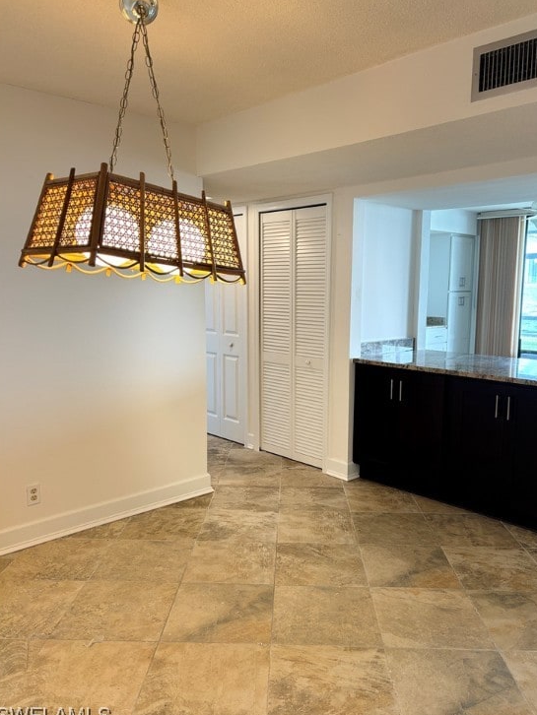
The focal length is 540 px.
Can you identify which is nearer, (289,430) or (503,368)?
(503,368)

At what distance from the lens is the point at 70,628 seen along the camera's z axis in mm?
2358

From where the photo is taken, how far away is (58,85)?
2.86 m

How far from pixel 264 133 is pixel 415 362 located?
1.90 meters

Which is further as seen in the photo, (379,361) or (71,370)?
(379,361)

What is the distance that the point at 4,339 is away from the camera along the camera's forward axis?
9.63 ft

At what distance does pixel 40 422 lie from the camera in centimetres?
311

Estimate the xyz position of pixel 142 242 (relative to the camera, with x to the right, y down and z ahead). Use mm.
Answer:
(-399, -363, 1704)

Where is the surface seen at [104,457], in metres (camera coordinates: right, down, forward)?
(-1.04, 0.64, 3.42)

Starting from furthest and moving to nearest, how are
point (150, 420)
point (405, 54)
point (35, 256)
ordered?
point (150, 420), point (405, 54), point (35, 256)

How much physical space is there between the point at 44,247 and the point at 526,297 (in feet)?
19.6

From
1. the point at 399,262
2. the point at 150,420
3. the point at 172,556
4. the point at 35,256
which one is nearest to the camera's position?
the point at 35,256

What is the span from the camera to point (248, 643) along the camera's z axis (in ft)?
7.42

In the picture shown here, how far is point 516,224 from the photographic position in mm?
6160

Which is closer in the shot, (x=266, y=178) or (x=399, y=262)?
(x=266, y=178)

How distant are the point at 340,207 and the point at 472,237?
315 cm

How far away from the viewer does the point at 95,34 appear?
7.46ft

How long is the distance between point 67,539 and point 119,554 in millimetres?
407

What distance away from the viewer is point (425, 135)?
2543 mm

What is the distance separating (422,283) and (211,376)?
219 cm

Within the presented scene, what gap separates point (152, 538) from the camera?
3.22 metres

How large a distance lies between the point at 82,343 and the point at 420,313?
2.80 m

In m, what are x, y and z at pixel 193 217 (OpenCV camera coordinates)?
(-0.26, -0.49, 1.90)
